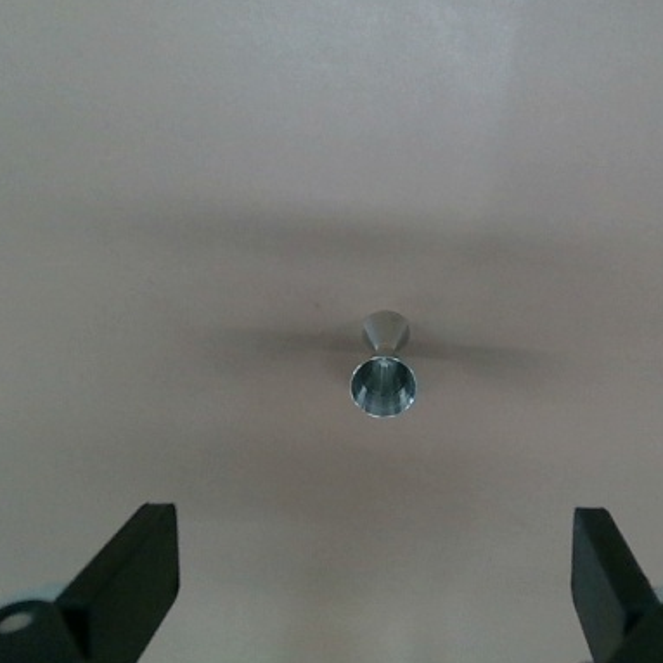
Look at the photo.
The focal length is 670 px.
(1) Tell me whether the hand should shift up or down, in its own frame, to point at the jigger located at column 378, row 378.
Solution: down
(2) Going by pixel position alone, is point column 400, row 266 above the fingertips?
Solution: yes
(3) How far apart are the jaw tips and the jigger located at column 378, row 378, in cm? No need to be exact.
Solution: 35
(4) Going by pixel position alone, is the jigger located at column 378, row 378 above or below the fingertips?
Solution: above
